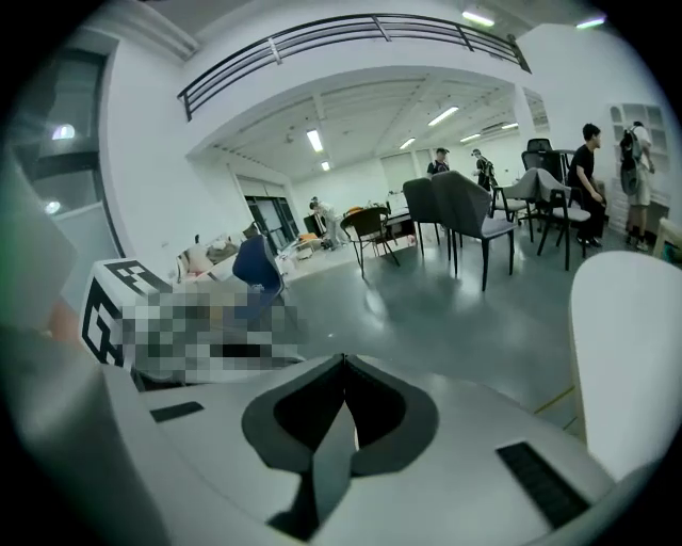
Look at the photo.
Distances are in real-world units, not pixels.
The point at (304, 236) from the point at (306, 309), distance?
3.94 meters.

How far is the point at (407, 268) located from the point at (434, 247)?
0.57 meters.

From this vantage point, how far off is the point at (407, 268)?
1.67 meters.

